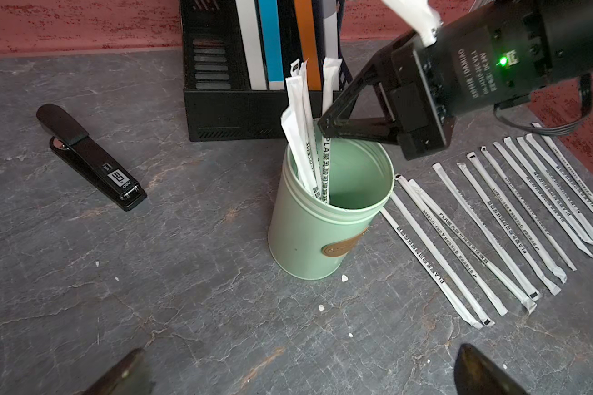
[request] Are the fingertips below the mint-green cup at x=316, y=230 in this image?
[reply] yes
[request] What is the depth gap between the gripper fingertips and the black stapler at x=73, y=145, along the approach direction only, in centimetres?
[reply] roughly 28.2 cm
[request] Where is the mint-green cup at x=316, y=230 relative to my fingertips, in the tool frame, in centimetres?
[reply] 1.3 cm to the right / 7.7 cm down / 17.8 cm forward
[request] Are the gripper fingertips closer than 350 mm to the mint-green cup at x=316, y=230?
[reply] yes
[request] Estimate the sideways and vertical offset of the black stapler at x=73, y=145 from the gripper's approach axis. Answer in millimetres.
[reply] 270 mm to the left / 34 mm down
